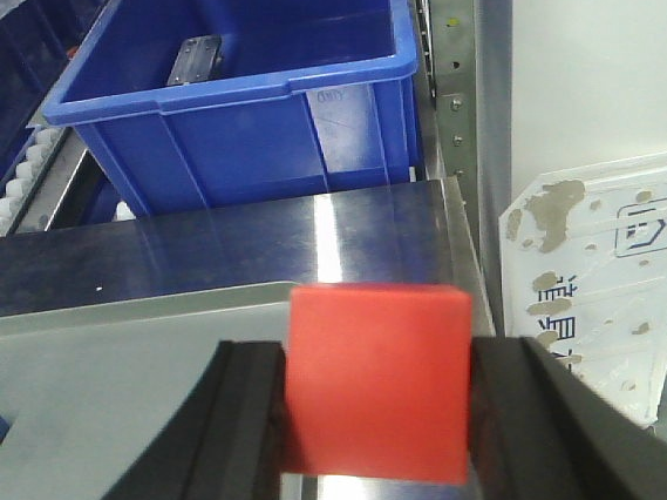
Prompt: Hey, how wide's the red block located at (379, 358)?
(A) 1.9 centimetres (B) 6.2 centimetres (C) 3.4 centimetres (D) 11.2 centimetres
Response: C

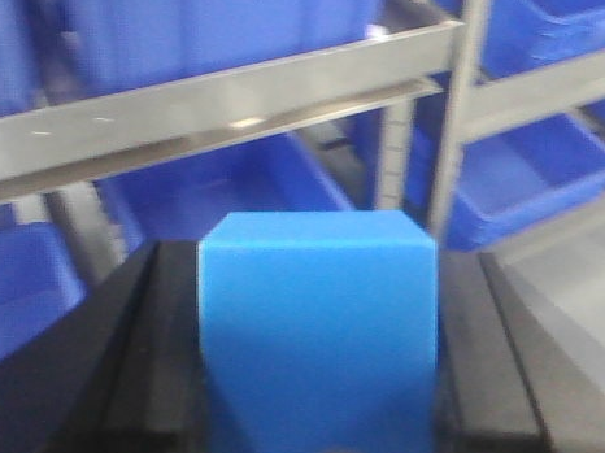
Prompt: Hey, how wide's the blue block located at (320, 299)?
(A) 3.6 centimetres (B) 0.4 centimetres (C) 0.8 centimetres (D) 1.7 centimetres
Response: A

